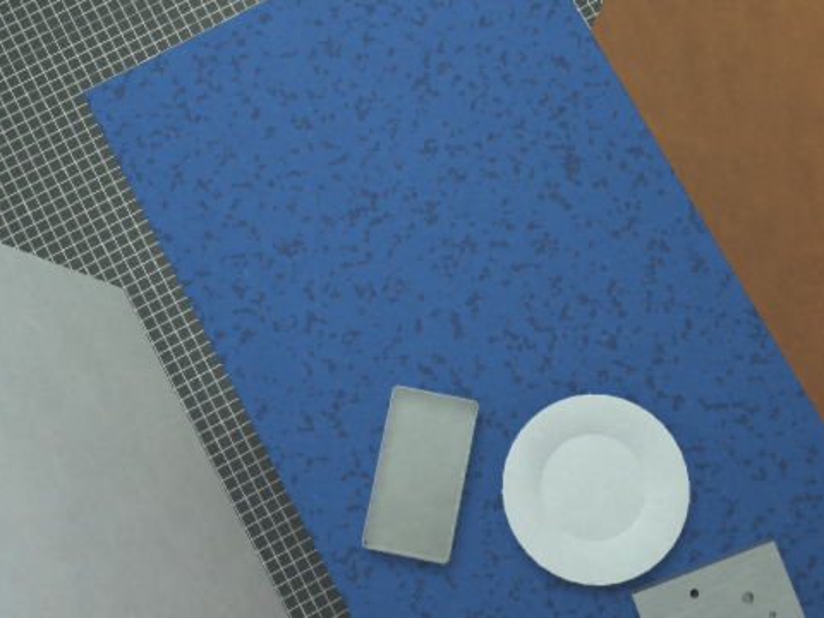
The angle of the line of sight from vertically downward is 7°.
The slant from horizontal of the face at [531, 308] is 0°.
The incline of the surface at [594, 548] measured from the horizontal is 21°.
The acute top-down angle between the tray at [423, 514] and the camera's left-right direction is 79°.
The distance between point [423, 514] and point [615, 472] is 19.4 cm.
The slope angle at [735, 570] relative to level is 0°.
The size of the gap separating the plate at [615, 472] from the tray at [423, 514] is 3.6 cm.
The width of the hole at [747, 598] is 1.2 cm.
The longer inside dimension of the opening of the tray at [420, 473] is 15.5 cm.
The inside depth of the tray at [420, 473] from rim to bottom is 1.4 cm.
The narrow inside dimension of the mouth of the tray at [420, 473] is 8.2 cm.
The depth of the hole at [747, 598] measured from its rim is 0.9 cm.
